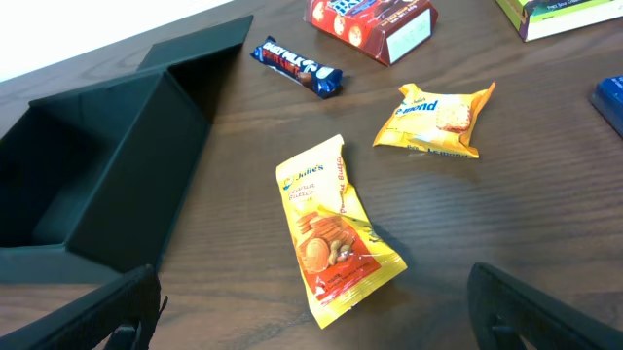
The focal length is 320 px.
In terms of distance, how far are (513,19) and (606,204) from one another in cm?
19.6

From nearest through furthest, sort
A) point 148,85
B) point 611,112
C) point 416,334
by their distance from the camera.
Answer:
point 416,334 → point 611,112 → point 148,85

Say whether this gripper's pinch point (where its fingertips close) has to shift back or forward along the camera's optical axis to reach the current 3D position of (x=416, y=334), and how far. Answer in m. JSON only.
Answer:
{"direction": "forward", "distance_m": 0.083}

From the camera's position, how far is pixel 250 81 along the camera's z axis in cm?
38.7

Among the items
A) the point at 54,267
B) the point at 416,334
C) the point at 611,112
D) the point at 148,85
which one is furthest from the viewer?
the point at 148,85

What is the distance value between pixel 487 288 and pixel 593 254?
0.142m

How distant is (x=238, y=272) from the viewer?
23.7cm

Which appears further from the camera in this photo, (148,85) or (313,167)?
(148,85)

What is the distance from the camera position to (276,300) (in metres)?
0.215

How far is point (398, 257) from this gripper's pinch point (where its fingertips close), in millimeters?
106

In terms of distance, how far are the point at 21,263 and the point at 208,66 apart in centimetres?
31.2

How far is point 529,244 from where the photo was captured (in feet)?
0.611

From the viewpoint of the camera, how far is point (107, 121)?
1.233ft

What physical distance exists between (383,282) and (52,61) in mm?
854

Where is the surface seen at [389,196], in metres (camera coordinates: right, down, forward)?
(0.060, 0.017, 0.234)

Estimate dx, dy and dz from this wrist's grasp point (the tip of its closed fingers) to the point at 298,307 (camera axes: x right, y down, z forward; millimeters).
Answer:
(-7, 54, 113)

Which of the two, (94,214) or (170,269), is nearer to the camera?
(94,214)

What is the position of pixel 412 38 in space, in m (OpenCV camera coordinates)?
(0.103, -0.134, 0.312)

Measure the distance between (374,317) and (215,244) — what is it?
0.138 m

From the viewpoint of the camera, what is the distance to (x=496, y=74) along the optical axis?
0.270 metres

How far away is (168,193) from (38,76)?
62.6 centimetres

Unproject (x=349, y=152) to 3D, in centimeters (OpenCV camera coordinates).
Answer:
(3.5, -1.8, 27.1)

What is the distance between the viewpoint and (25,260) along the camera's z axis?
0.758ft

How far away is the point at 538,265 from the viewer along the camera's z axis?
178 mm

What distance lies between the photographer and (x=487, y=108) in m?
0.253

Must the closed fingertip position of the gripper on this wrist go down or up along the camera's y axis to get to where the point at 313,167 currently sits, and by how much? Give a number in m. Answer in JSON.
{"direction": "up", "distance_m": 0.039}

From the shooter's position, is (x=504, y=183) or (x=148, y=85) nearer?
(x=504, y=183)
